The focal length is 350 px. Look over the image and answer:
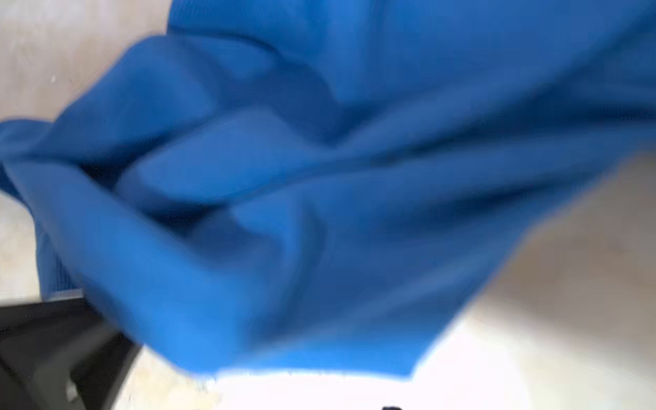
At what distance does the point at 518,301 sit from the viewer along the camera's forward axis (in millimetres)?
137

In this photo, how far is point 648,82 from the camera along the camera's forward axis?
0.116 metres

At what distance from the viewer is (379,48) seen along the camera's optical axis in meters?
0.141

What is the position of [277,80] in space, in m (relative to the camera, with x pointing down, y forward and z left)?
(-0.050, 0.156, 0.023)

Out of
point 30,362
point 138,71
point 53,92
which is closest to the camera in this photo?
point 30,362

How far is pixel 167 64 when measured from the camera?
0.150 metres

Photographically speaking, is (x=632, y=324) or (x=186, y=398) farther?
(x=186, y=398)

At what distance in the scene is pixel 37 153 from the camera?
0.160 metres

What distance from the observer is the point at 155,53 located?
150 mm

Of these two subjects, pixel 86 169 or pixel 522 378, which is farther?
pixel 86 169

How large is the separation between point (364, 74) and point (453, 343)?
10.6 cm

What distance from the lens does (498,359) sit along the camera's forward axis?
5.43 inches

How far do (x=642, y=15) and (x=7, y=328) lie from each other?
0.770 feet

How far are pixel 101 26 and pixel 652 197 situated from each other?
28.3cm

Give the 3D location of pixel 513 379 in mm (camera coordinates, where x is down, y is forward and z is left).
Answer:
(63, 136, -69)

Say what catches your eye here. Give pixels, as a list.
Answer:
- cloth (327, 150)

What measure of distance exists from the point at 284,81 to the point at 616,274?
0.139m

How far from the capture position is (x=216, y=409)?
7.14 inches
